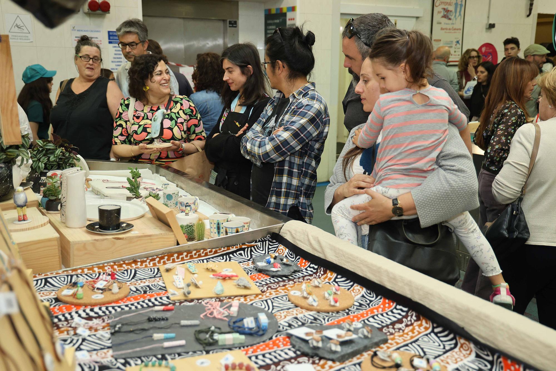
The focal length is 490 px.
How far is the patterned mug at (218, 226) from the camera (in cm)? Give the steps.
Endpoints: (218, 213), (218, 237)
Physical size ≈ 9.3 cm
Size in pixels = 237 - 213 = 24 px
Depth = focal length × physical size / size in pixels = 490 × 9.3 / 24 = 189.9 cm
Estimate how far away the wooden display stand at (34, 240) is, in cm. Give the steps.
Endpoints: (27, 208), (55, 270)
Physical size ≈ 22.6 cm
Size in pixels = √((55 - 27)² + (270 - 208)²) = 68 px
Depth = focal length × physical size / size in pixels = 490 × 22.6 / 68 = 162.9 cm
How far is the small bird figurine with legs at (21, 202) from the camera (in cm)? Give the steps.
Endpoints: (18, 186), (24, 222)
Physical size ≈ 13.4 cm
Size in pixels = √((24 - 18)² + (222 - 186)²) = 36 px
Depth = focal length × physical size / size in pixels = 490 × 13.4 / 36 = 182.4 cm
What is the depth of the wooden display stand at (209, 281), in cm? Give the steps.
Endpoints: (164, 283), (249, 276)
Physical size ≈ 26.1 cm
Size in pixels = √((249 - 164)² + (283 - 276)²) = 85 px
Depth = focal length × physical size / size in pixels = 490 × 26.1 / 85 = 150.5 cm
